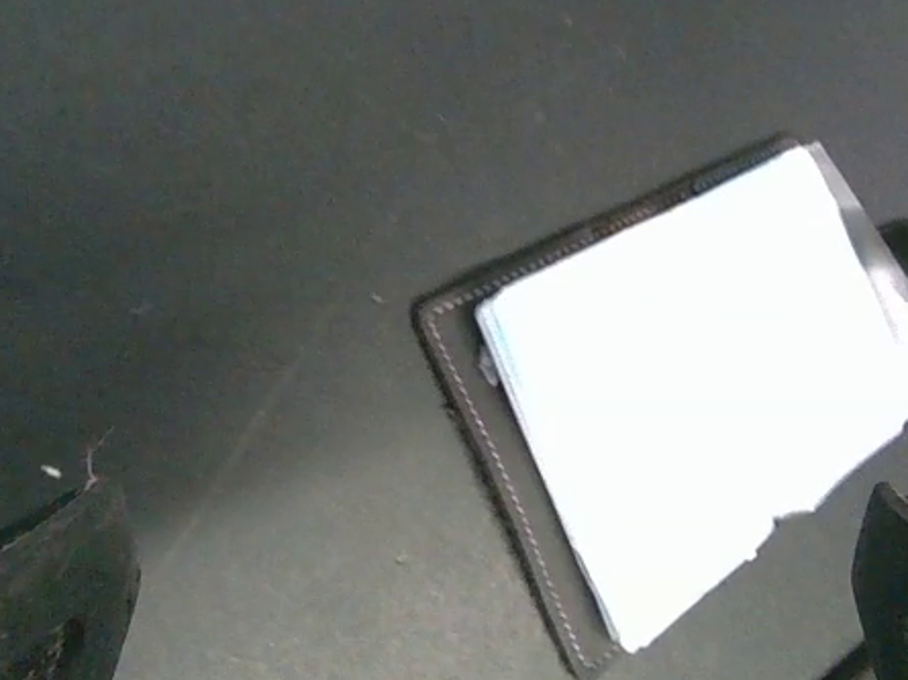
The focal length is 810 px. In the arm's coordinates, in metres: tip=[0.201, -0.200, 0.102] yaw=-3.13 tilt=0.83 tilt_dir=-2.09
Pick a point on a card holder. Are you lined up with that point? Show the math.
Card holder: pixel (445, 313)
Going straight down, the gripper lands at: (292, 498)
Offset right in the image ≈ 0.036 m
Offset up in the image ≈ 0.045 m
Image right, in the arm's axes = (cos(yaw), sin(yaw)) = (cos(-3.13), sin(-3.13)) = (-1.000, -0.012)
Image up, in the arm's axes = (-sin(yaw), cos(yaw)) = (0.012, -1.000)
Move = offset right · image right + offset up · image up = 0.036 · (-1.000, -0.012) + 0.045 · (0.012, -1.000) = (-0.035, -0.045) m
Goal = tip + move = (0.201, -0.200) + (-0.035, -0.045) = (0.166, -0.245) m
Length of the move = √((-0.035)² + (-0.045)²) = 0.057 m
Lined up (within 0.02 m)? 0.057 ≥ 0.02, so no
